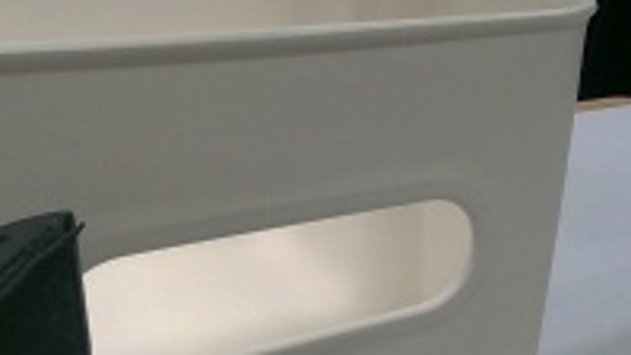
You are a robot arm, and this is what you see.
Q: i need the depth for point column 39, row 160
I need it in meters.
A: 0.107 m
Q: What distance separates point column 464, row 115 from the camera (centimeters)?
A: 13.9 cm
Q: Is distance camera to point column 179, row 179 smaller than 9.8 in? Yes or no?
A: yes
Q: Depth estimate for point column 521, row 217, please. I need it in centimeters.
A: 15.7 cm
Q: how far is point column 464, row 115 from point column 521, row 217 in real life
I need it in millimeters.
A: 33 mm
